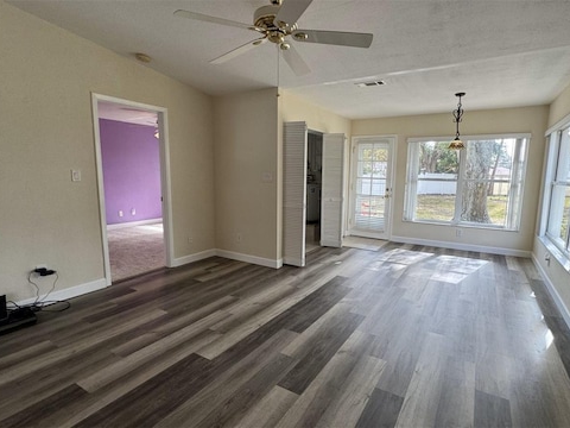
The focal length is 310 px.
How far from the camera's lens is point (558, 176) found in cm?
380

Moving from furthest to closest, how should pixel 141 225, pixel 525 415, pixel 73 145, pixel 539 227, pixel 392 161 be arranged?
pixel 141 225 > pixel 392 161 > pixel 539 227 > pixel 73 145 > pixel 525 415

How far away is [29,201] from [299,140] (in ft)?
9.91

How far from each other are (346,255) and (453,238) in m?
2.12

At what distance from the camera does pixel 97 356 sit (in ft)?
7.86

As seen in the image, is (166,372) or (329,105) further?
(329,105)

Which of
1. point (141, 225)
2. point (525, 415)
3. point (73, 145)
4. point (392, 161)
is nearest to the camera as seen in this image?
point (525, 415)

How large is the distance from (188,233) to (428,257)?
3833 millimetres

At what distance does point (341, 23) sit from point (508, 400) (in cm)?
295

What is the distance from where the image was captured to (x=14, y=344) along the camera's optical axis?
8.48 feet

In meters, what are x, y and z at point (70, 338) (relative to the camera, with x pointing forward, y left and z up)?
(2.65, 1.75, -1.02)

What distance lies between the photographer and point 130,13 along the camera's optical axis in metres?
2.75

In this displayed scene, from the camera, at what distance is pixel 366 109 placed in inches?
212

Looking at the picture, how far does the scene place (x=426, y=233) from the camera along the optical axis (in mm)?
5736

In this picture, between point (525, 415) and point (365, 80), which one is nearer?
point (525, 415)

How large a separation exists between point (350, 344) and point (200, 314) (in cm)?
148

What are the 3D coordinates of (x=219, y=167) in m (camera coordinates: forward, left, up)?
(4.88, 1.01, 0.74)

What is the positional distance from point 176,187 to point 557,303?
482 centimetres

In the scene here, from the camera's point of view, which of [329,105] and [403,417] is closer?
[403,417]

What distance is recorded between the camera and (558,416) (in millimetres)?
1655

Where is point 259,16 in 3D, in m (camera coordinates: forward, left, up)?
(1.85, 0.15, 1.18)

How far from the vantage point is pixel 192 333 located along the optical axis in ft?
8.83

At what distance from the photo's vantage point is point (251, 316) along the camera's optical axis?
297 centimetres
